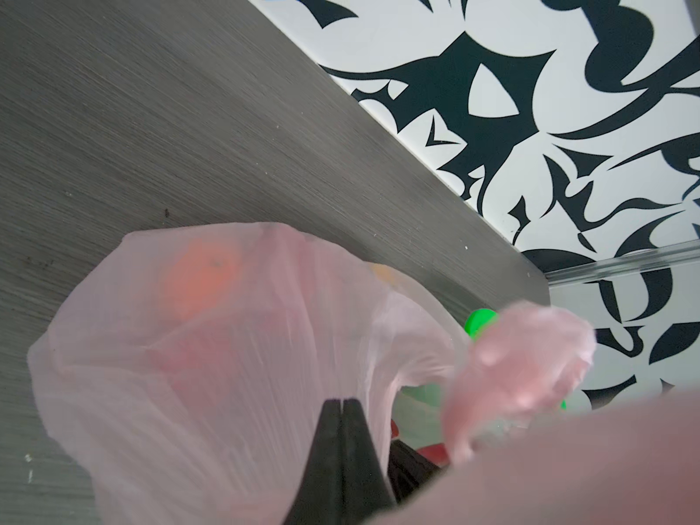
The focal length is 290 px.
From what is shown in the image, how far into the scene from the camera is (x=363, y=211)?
458 mm

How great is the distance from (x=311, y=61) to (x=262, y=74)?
11.0cm

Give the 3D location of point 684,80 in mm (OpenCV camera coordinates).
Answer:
(496, -253, 446)

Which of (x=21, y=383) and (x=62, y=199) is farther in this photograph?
(x=62, y=199)

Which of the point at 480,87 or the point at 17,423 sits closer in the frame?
the point at 17,423

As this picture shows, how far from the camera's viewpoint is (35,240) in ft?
0.711

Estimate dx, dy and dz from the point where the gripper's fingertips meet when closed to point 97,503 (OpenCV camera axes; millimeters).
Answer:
(-175, 112, 110)

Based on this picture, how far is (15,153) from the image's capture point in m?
0.219

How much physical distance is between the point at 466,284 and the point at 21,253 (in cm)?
61.3

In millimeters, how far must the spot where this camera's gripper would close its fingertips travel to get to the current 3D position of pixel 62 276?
260

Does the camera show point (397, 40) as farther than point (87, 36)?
Yes

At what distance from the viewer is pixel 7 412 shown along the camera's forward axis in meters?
0.192

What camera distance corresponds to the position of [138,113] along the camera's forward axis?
11.14 inches

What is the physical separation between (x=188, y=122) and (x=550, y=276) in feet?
3.233

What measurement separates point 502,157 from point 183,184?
1.937 feet

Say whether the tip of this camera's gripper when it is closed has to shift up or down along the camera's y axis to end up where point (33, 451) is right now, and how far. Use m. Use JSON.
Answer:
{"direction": "down", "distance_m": 0.073}

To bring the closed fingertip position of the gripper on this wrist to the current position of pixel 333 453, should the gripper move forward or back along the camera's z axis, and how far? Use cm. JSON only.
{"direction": "back", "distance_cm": 2.3}

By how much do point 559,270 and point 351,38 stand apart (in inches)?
32.45

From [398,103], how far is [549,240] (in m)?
0.543

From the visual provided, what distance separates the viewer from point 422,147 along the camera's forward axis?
0.614m

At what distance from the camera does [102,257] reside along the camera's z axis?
9.48 inches

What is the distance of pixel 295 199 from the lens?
38.2 cm

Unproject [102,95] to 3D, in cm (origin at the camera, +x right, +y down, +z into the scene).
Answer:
(-23.9, -15.0, 26.6)

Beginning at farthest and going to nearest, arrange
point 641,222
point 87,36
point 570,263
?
point 570,263
point 641,222
point 87,36

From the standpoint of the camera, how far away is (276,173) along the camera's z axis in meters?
0.373

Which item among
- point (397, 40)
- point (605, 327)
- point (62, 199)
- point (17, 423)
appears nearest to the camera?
point (17, 423)

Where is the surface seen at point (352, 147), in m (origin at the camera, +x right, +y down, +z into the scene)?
(0.003, -0.178, 0.476)
